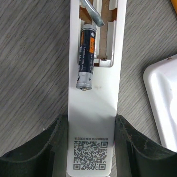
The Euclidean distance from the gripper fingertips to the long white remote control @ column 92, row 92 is 3.1 centimetres.
